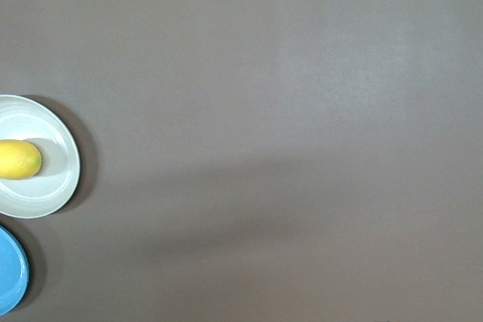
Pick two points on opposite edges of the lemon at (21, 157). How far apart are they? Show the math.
Physical span ≈ 6.1 cm
Edges: (21, 140), (21, 178)
Span in pixels = 178 − 140 = 38 px
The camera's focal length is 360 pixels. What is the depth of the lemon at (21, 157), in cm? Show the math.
Distance from the camera = focal length × physical span ÷ span in pixels = 360 × 6.1 ÷ 38 = 57.8 cm
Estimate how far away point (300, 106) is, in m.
0.561
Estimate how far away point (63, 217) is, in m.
0.612
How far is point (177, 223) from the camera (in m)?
0.610
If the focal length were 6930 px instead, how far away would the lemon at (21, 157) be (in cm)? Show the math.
Distance from the camera = focal length × physical span ÷ span in pixels = 6930 × 6.1 ÷ 38 = 1112.4 cm
